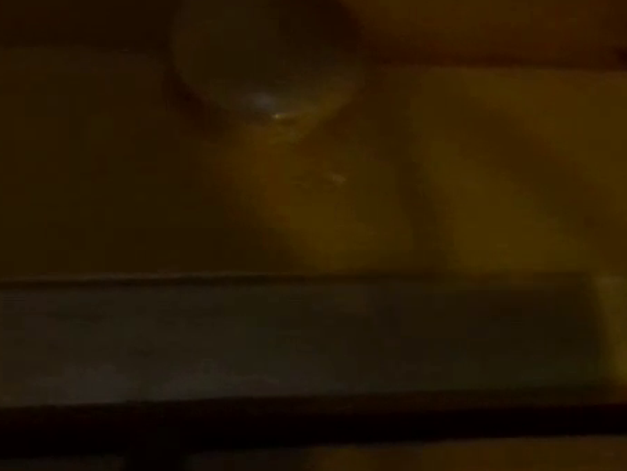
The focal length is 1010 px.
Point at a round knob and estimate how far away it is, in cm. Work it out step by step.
Location: (267, 54)
Opposite edges: (171, 22), (366, 79)
Apparent size = sqrt((366 - 171)^2 + (79 - 22)^2) = 203 px
Real size ≈ 4.7 cm
Distance = focal length * real size / apparent size = 1010 * 4.7 / 203 = 23.4 cm
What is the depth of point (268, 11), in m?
0.238
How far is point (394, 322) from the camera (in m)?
0.217
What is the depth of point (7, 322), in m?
0.209
